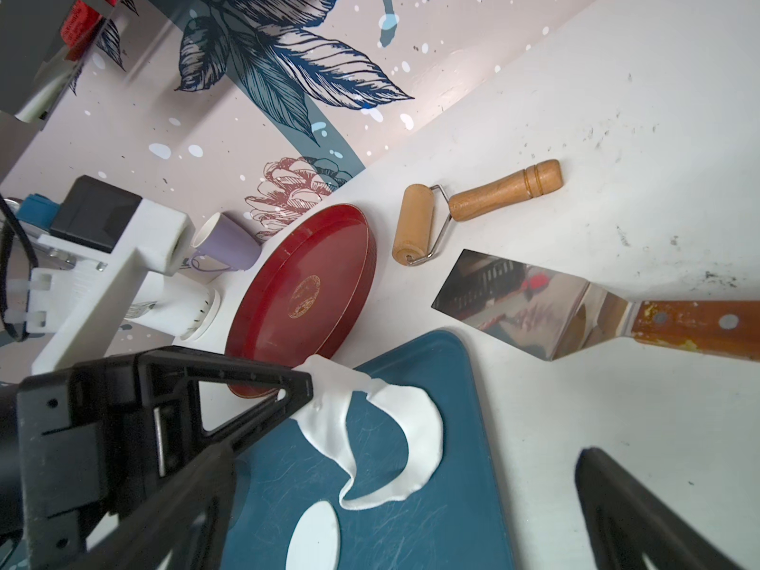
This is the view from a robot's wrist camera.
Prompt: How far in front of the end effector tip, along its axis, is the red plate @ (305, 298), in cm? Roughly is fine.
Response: The red plate @ (305, 298): 37 centimeters.

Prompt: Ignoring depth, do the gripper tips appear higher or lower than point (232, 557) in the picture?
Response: In the picture, the gripper tips appear higher than point (232, 557).

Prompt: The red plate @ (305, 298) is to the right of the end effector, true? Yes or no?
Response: No

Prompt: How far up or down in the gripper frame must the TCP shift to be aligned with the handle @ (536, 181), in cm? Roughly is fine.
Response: The TCP, moving up or down in gripper coordinates to center on the handle @ (536, 181), needs to go 3 centimeters up.

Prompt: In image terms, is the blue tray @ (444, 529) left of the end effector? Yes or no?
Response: No

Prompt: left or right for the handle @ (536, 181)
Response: The answer is right.

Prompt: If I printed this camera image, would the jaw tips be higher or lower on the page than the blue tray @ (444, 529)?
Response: The jaw tips are higher in the camera image.

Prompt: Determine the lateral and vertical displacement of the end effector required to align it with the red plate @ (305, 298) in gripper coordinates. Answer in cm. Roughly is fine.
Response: Move the gripper 18 centimeters left and 15 centimeters down.

